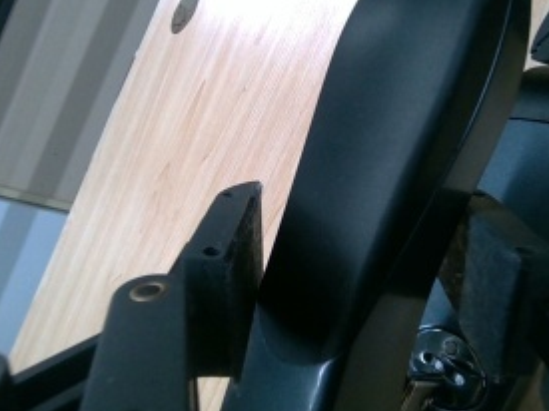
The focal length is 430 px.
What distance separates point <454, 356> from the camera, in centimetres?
It's roughly 13.5 centimeters from the lens.
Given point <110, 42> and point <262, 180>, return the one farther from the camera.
Farther: point <110, 42>
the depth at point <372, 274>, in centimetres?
Its depth is about 7.3 centimeters.
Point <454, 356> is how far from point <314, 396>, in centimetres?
The distance is about 7.6 centimeters.
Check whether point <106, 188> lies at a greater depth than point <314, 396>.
yes
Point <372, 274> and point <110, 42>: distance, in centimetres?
That's roughly 154.2 centimeters.
